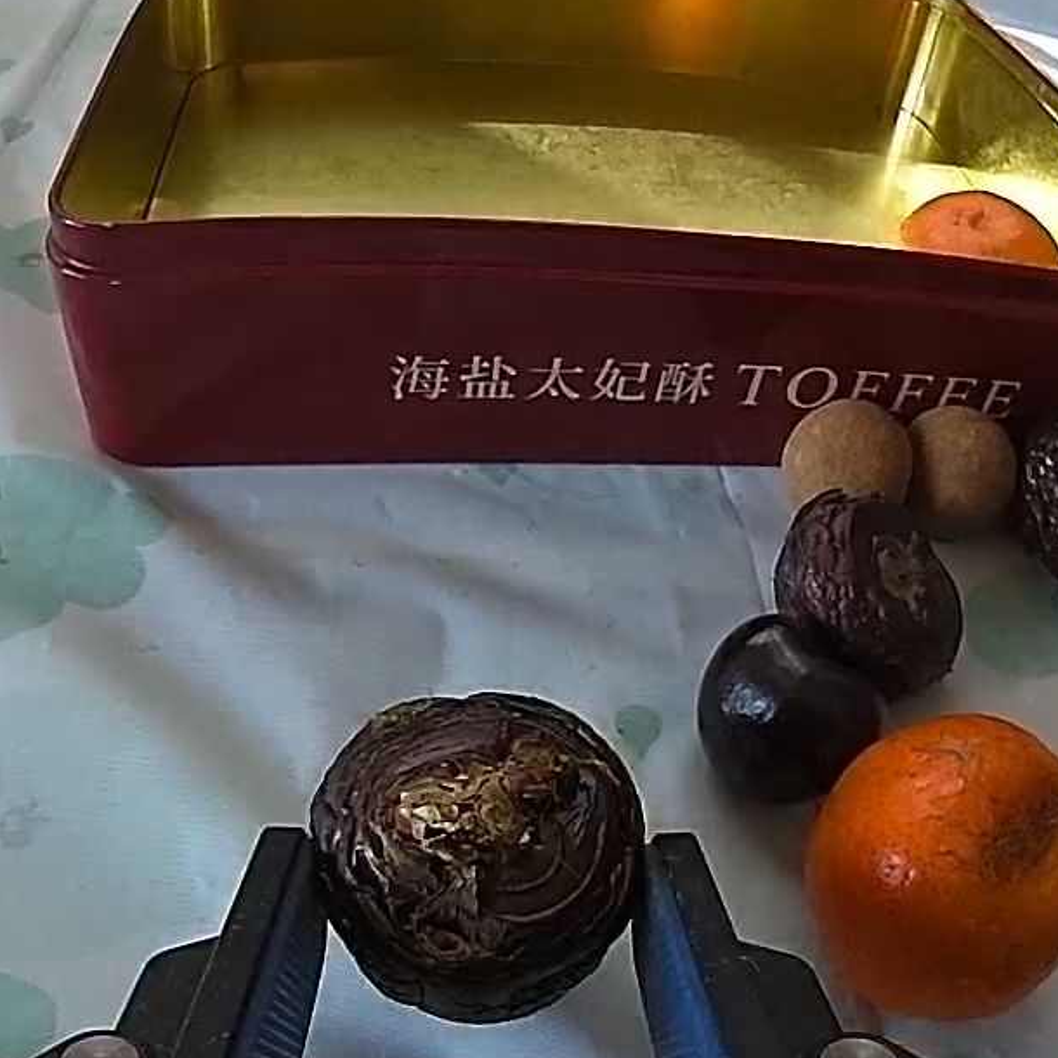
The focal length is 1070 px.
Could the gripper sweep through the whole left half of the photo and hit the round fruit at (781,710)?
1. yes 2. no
2.
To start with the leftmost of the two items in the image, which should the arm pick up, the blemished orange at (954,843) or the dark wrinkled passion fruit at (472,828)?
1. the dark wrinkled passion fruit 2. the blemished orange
1.
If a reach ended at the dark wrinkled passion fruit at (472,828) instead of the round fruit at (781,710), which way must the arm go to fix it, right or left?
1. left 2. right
2.
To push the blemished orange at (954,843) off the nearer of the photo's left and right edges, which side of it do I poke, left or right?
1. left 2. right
1.
